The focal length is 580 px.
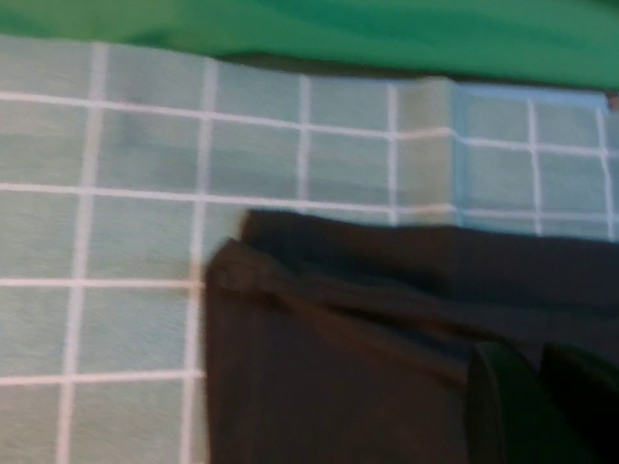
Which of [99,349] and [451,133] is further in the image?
[451,133]

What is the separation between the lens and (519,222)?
294 mm

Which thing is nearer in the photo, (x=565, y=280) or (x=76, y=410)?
(x=76, y=410)

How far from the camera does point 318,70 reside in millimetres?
271

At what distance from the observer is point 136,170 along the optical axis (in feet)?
0.786

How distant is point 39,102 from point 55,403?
0.117 meters

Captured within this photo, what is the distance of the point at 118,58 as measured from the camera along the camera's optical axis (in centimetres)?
24.1

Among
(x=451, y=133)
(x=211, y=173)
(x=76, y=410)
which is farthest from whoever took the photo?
(x=451, y=133)

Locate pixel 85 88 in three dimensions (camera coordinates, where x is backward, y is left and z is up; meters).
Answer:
(-0.236, 0.091, 0.058)

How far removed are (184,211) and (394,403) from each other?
0.125 m

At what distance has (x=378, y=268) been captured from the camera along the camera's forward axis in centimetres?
26.5

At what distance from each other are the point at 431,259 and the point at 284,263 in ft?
0.233

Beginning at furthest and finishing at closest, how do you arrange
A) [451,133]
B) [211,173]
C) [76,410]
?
[451,133], [211,173], [76,410]

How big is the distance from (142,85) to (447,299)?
164 mm

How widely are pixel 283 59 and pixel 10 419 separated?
0.608 feet

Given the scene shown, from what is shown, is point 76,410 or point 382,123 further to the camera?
point 382,123

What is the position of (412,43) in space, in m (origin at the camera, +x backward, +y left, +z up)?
(-0.275, -0.048, 0.088)

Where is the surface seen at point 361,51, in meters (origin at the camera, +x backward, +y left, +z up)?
(-0.273, -0.024, 0.084)

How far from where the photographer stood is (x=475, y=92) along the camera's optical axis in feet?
0.974

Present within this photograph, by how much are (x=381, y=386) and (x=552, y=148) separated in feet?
0.509

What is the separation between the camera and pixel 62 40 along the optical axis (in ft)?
0.781

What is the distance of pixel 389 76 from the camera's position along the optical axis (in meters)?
0.283

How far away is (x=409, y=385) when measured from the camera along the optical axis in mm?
261
